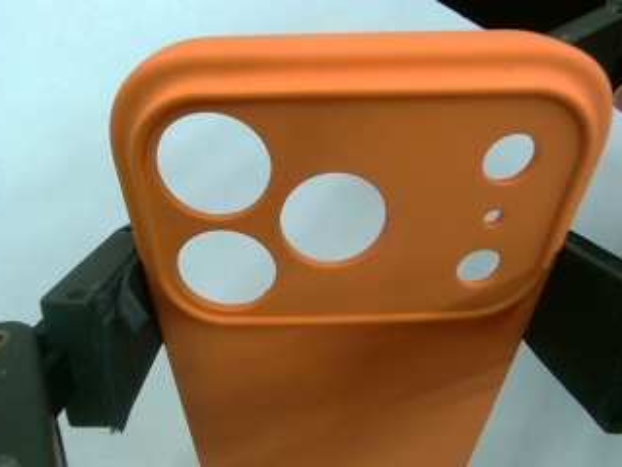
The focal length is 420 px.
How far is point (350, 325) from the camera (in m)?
0.083
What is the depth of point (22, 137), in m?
0.246
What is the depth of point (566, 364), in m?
0.078
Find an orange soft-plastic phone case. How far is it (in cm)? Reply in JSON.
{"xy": [343, 372], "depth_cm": 8.9}
